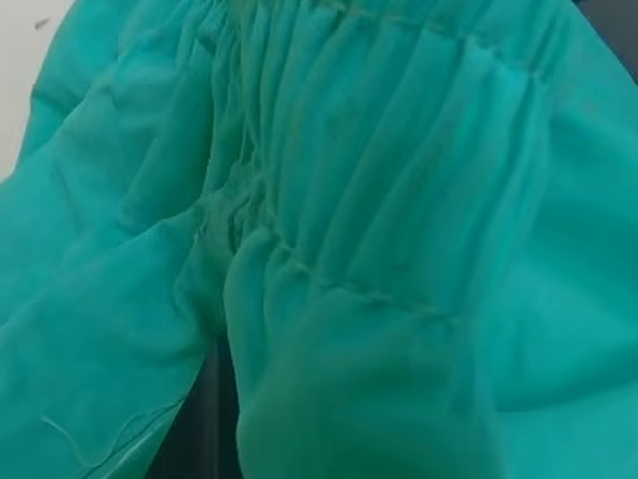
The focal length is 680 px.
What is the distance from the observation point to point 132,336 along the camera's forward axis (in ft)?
0.32

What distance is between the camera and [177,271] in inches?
4.00

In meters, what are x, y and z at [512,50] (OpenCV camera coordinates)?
(0.017, -0.016, 0.062)

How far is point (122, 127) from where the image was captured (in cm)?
12.9

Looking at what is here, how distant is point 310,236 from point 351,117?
0.01m

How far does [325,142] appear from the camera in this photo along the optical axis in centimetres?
6.4

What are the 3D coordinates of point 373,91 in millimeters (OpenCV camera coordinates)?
(5, -13, 63)

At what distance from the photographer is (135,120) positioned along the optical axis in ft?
0.42

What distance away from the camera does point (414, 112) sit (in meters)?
0.06

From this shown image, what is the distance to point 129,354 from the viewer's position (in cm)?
9.5

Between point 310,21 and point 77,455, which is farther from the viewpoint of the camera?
point 77,455

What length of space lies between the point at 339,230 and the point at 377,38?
18 millimetres

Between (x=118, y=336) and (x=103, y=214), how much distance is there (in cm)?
3.4

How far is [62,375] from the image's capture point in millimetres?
96

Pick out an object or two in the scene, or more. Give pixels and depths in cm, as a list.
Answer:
- gathered waistband [365,89]: 6.3 cm

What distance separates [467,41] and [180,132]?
0.07 metres

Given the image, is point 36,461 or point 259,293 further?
point 36,461
